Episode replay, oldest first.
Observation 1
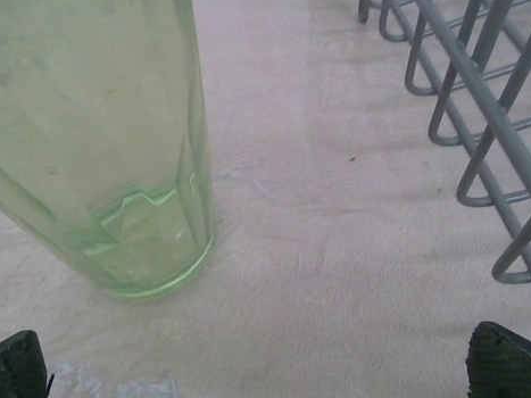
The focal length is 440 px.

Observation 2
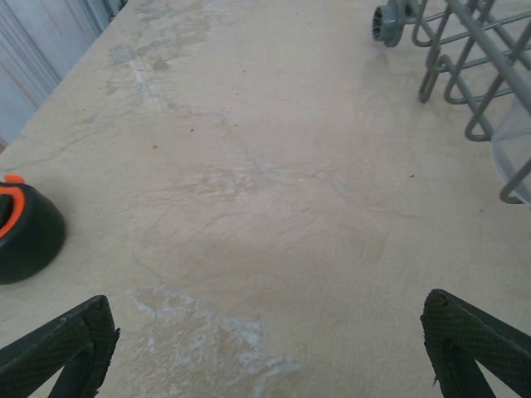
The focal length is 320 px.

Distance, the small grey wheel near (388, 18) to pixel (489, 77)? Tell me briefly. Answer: About 3.5in.
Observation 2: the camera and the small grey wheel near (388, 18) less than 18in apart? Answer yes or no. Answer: yes
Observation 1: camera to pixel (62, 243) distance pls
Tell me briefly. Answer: About 5.3in from the camera.
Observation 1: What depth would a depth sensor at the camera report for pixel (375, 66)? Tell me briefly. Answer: I'd estimate 10.1in.
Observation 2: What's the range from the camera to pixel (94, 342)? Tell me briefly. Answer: About 3.4in.
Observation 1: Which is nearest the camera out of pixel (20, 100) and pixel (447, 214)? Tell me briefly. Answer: Pixel (20, 100) is closer.
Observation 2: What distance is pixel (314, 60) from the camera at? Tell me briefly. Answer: 11.1in from the camera.
